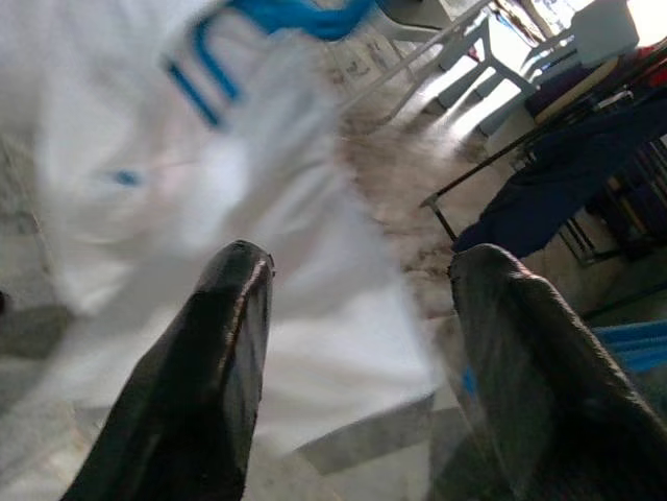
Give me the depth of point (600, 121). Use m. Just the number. 0.728
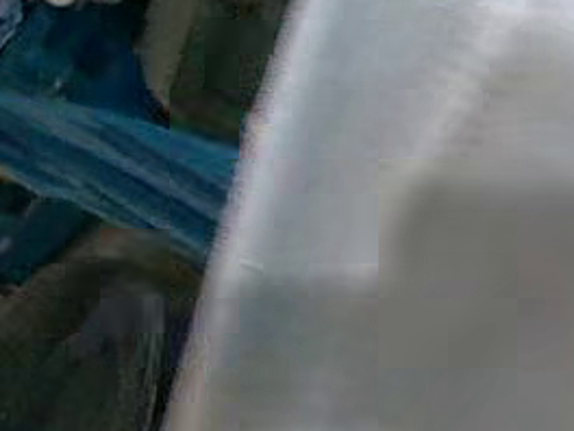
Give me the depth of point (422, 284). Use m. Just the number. 0.127
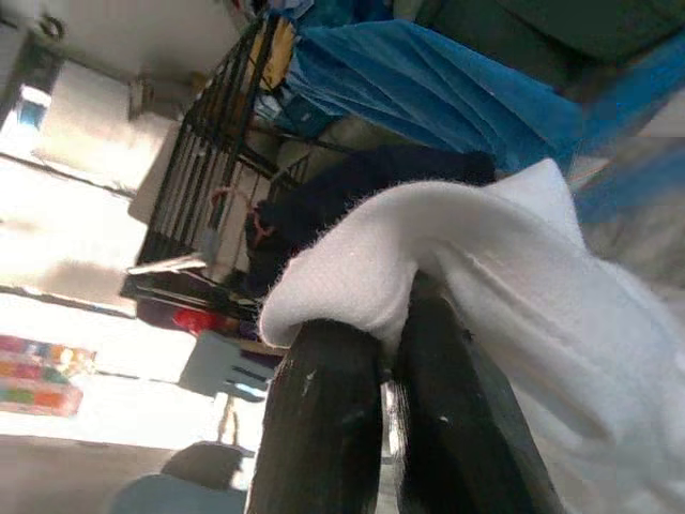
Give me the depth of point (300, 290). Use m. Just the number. 0.068
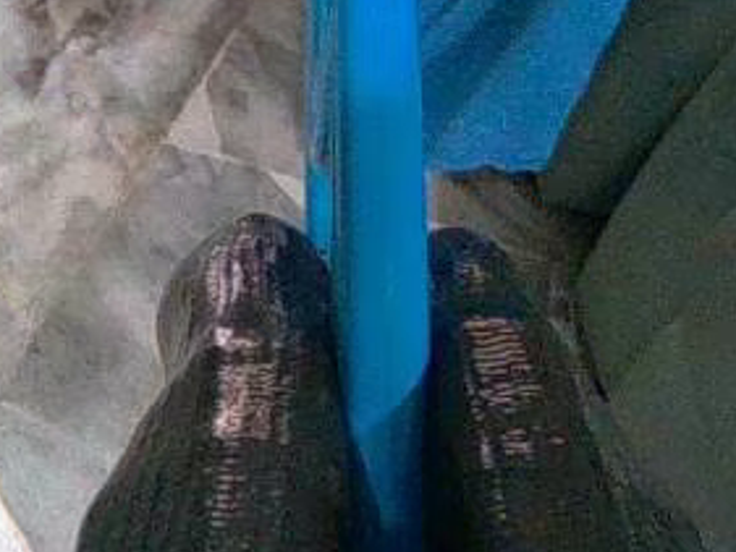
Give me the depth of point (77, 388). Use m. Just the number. 0.886
